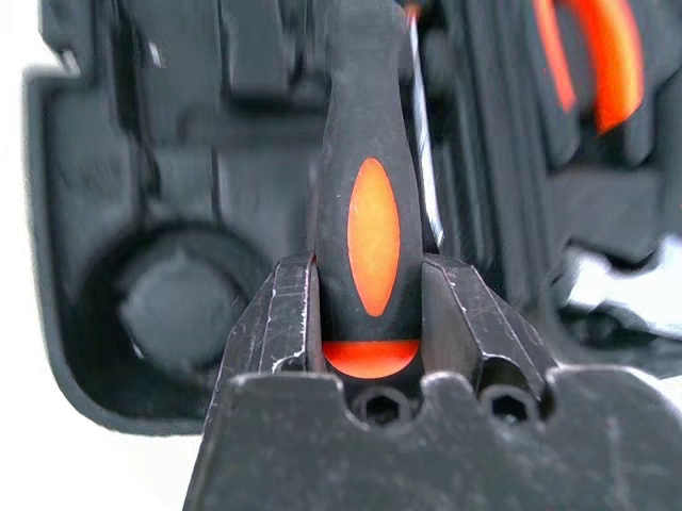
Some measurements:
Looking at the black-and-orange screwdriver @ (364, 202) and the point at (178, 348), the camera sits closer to the black-and-orange screwdriver @ (364, 202).
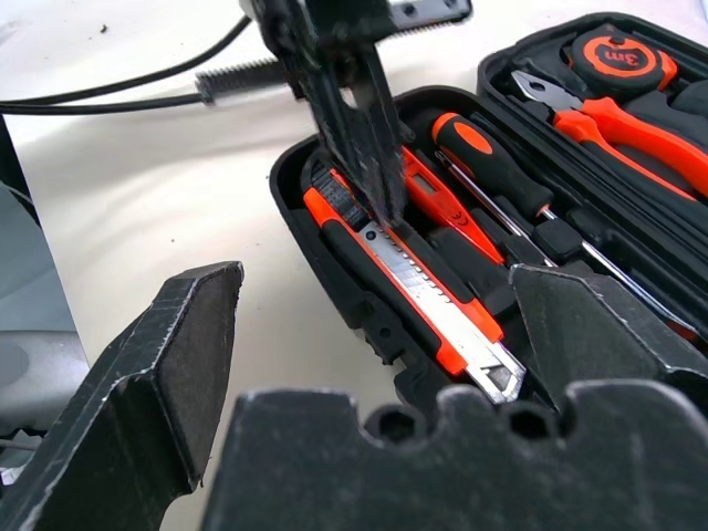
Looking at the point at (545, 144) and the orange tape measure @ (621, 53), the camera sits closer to the point at (545, 144).
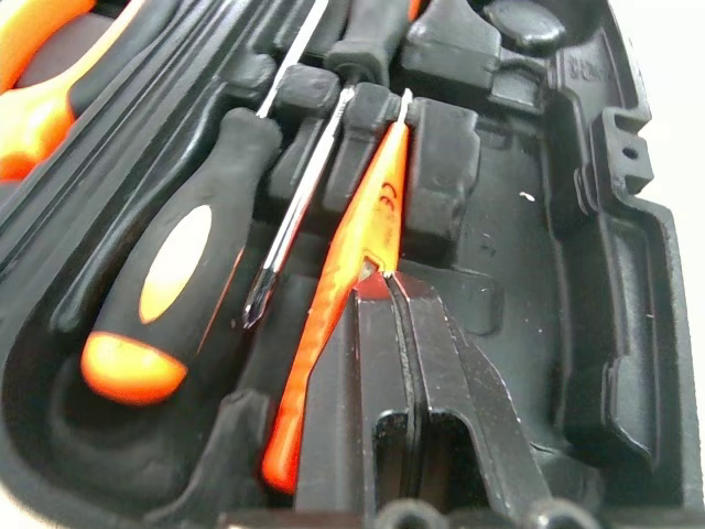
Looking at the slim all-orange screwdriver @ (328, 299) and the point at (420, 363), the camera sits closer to the point at (420, 363).
